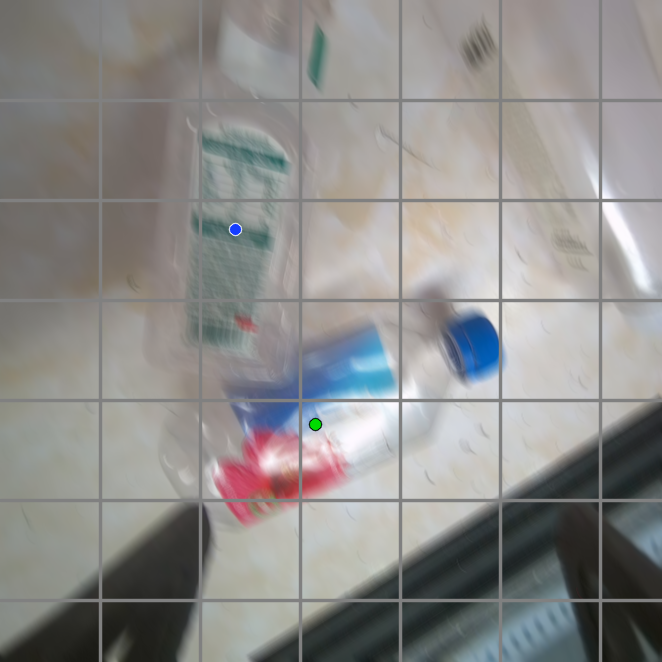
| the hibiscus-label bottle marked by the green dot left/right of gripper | left |
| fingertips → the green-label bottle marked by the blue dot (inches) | 4 |
